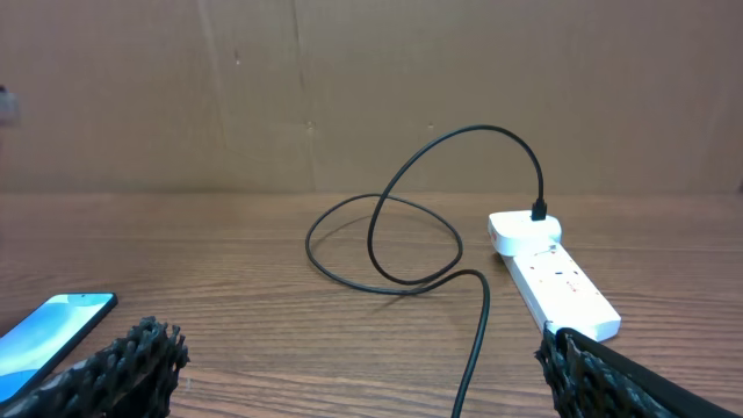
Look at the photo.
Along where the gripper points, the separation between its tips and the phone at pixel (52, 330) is 20.4 cm.
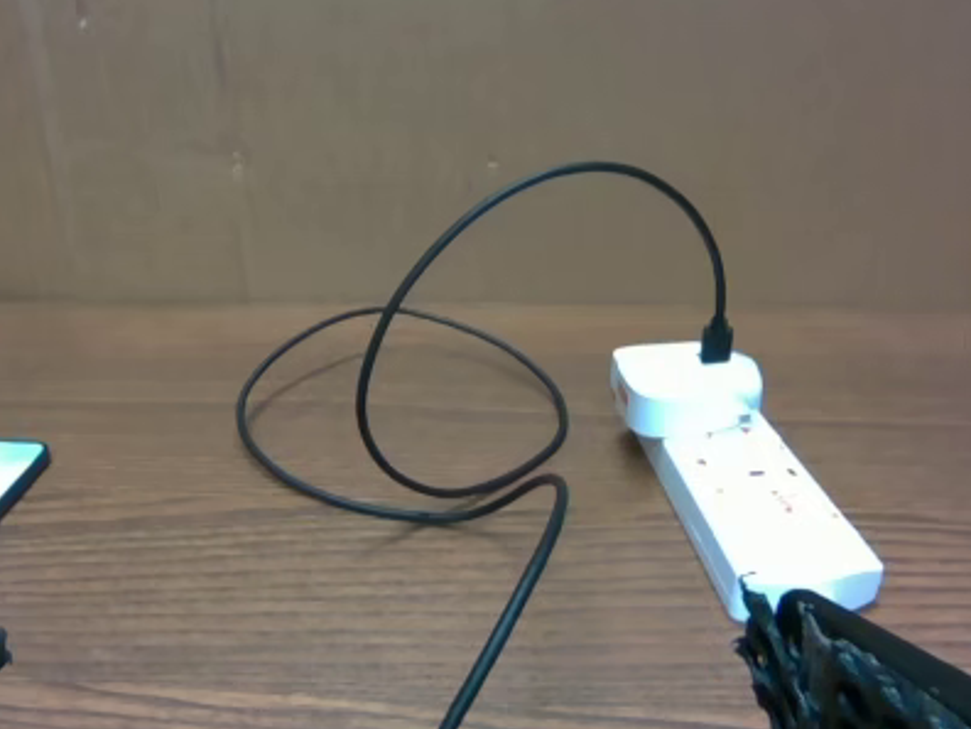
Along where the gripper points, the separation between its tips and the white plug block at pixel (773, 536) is 20.0 cm.
